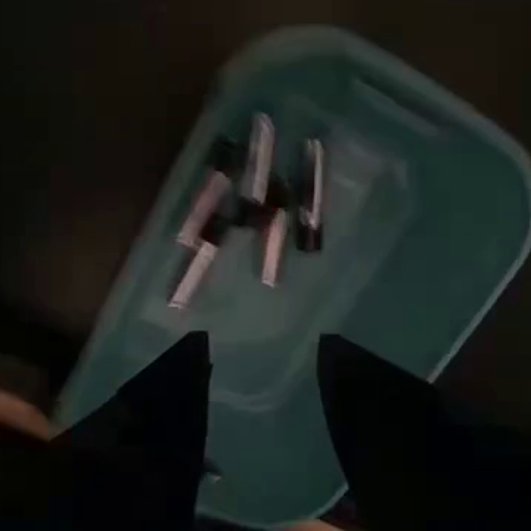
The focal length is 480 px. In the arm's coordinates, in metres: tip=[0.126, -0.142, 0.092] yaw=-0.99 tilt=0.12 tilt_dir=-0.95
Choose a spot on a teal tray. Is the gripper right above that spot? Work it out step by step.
Teal tray: pixel (435, 221)
Where the gripper would land: (214, 240)
Offset right in the picture ≈ 0.084 m
Offset up in the picture ≈ 0.009 m
Picture right, in the arm's axes = (cos(yaw), sin(yaw)) = (cos(-0.99), sin(-0.99)) = (0.549, -0.836)
Picture up, in the arm's axes = (-sin(yaw), cos(yaw)) = (0.836, 0.549)
Move = offset right × picture right + offset up × picture up = 0.084 × (0.549, -0.836) + 0.009 × (0.836, 0.549) = (0.054, -0.065) m
New position = tip + move = (0.126, -0.142) + (0.054, -0.065) = (0.180, -0.207) m
Distance to move = √(0.054² + (-0.065)²) = 0.085 m
Lined up (within 0.02 m)? 0.085 ≥ 0.02, so no
